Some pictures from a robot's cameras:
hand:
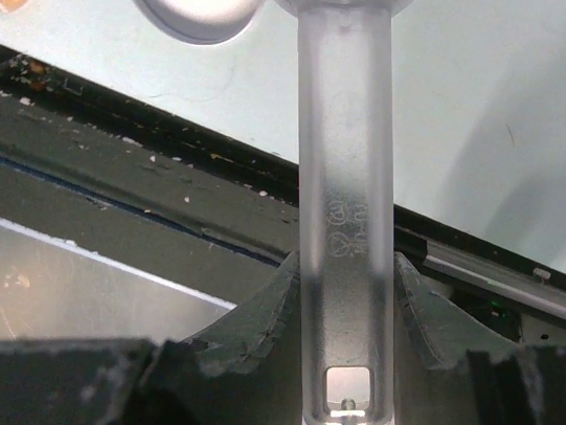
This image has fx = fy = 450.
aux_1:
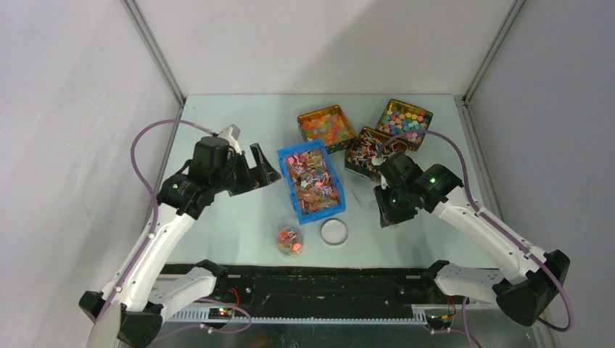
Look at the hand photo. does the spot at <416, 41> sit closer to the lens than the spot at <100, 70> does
Yes.

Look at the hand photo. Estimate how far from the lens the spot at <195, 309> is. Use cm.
42.1

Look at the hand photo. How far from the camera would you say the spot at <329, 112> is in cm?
11.3

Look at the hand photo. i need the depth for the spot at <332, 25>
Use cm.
11.3

